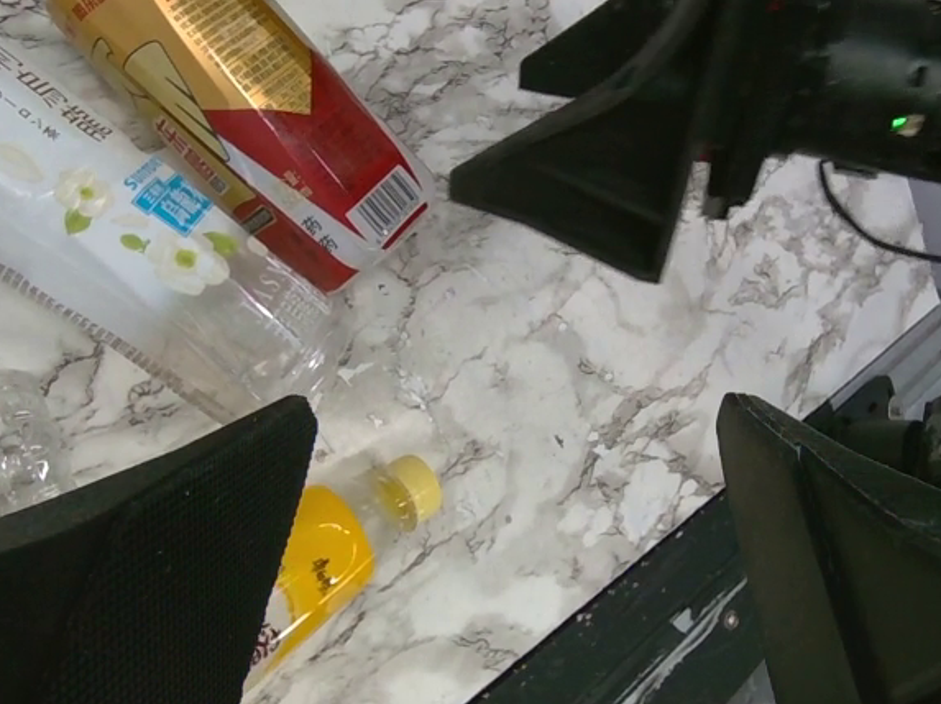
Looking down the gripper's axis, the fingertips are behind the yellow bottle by 3.9 cm.
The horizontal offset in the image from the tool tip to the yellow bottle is 6.9 cm to the left.
